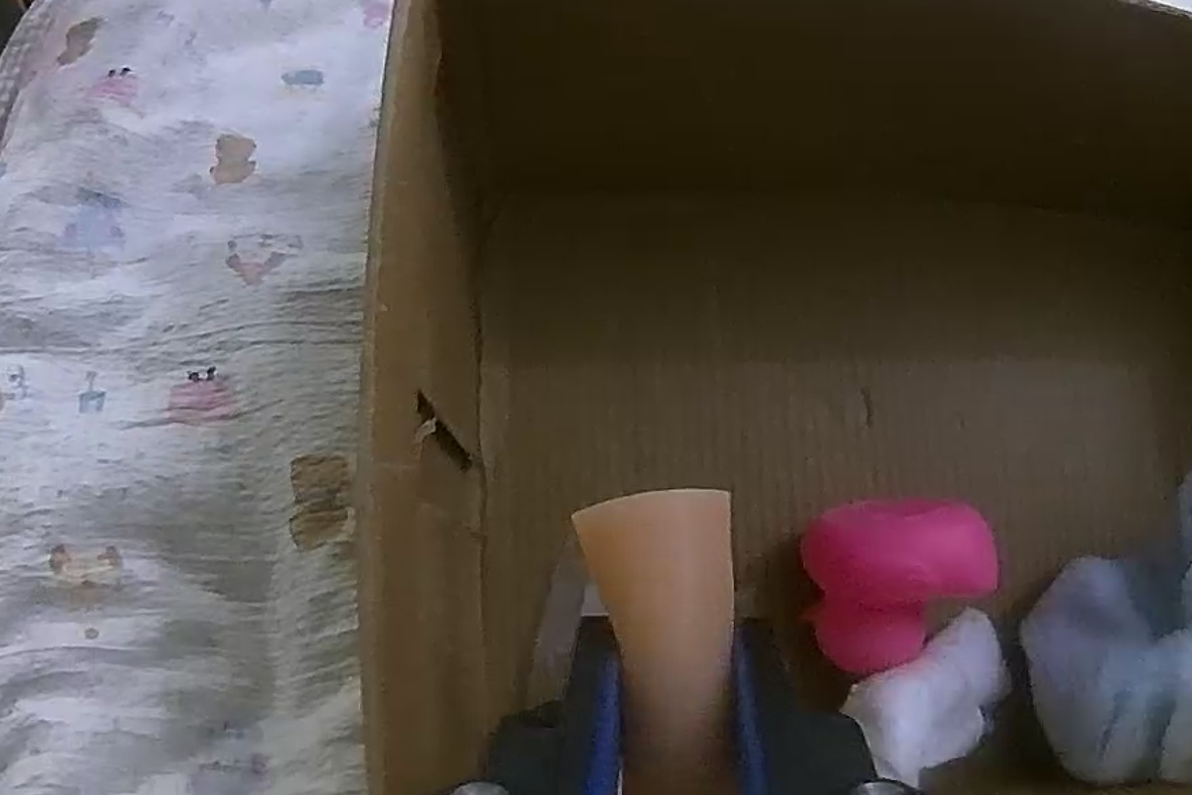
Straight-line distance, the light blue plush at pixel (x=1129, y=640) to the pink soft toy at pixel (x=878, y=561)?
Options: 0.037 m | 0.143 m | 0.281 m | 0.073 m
0.073 m
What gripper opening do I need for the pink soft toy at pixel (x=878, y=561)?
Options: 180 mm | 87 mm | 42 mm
42 mm
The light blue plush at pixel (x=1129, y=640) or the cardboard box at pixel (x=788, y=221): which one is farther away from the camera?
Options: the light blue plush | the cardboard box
the cardboard box
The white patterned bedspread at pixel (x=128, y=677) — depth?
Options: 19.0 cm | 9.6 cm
19.0 cm
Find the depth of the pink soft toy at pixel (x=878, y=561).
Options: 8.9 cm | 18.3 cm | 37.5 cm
18.3 cm
